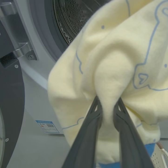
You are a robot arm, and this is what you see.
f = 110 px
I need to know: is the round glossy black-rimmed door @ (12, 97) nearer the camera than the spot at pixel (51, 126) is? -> Yes.
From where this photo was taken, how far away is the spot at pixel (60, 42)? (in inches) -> 10.7 inches.
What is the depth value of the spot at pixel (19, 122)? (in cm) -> 27.2 centimeters.
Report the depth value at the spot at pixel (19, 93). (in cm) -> 25.9 centimeters.
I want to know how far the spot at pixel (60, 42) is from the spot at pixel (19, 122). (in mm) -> 193 millimeters.
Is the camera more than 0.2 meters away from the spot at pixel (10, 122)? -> Yes.
